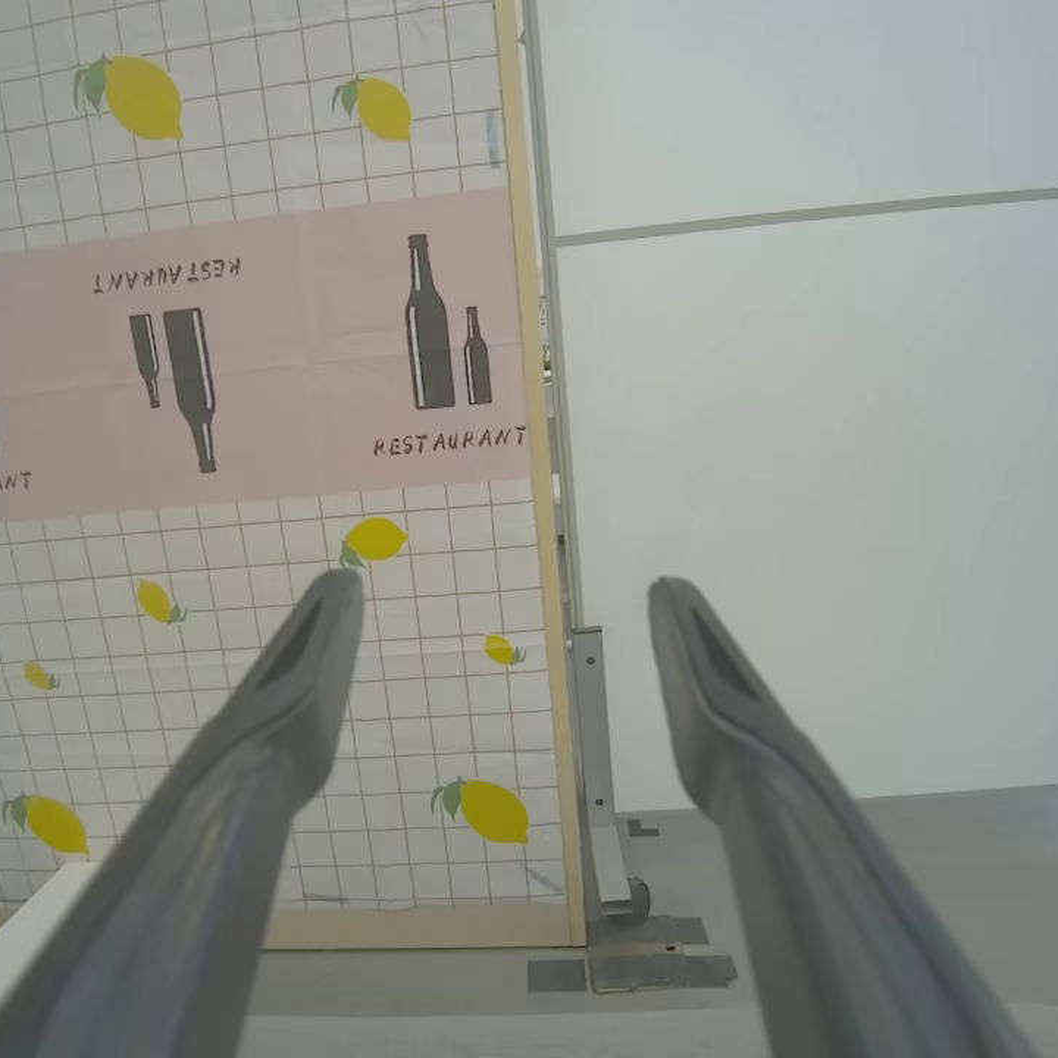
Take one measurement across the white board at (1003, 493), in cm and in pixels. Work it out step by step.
Real span ≈ 78.6 cm
Opposite edges: (984, 208), (1024, 784)
Span in pixels = √((1024 − 984)² + (784 − 208)²) = 577 px
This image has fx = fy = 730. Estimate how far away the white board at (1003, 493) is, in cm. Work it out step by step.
Distance from the camera = focal length × real span ÷ span in pixels = 730 × 78.6 ÷ 577 = 99.4 cm
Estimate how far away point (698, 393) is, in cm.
95.5
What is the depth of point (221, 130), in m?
0.772
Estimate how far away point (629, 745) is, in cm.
105.3
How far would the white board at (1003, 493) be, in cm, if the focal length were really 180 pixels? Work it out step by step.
Distance from the camera = focal length × real span ÷ span in pixels = 180 × 78.6 ÷ 577 = 24.5 cm
